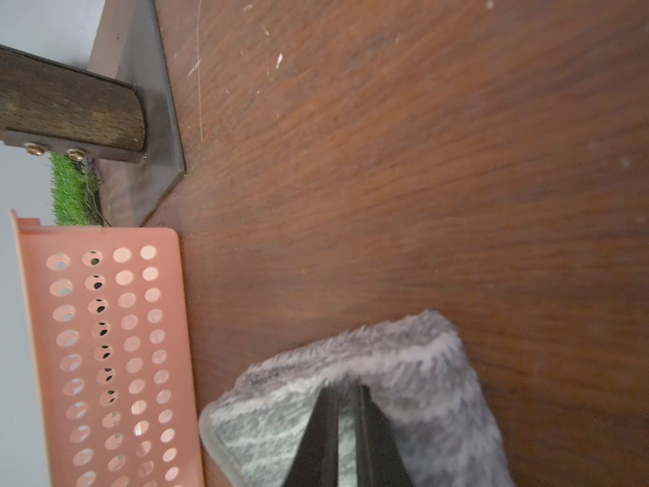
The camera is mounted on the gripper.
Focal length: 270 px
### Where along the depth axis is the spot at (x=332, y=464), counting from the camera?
Around 6.4cm

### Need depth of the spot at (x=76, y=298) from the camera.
Around 17.3cm

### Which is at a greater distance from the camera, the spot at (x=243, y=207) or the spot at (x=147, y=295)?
The spot at (x=147, y=295)

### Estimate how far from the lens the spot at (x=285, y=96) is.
Around 12.1cm

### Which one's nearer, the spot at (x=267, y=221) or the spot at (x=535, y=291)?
The spot at (x=535, y=291)

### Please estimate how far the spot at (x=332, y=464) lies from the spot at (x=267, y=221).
Around 9.8cm

